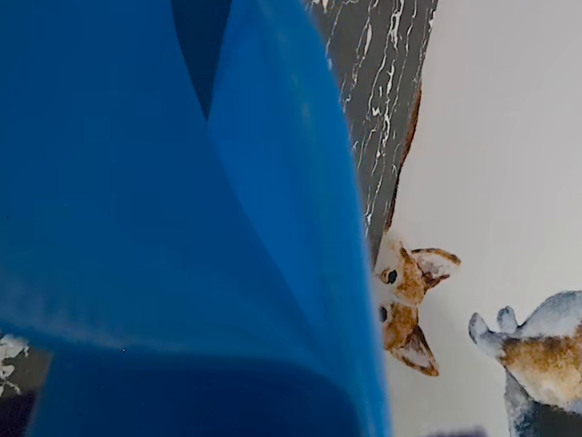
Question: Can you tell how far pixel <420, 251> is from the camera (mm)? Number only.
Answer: 666

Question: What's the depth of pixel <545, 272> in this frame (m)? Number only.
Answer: 0.587

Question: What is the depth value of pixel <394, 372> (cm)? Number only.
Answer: 68.3

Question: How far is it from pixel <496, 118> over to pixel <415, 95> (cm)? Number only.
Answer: 10.4

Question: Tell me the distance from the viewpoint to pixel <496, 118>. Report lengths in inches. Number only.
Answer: 24.3

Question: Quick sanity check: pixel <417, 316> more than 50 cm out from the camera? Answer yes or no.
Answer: Yes.

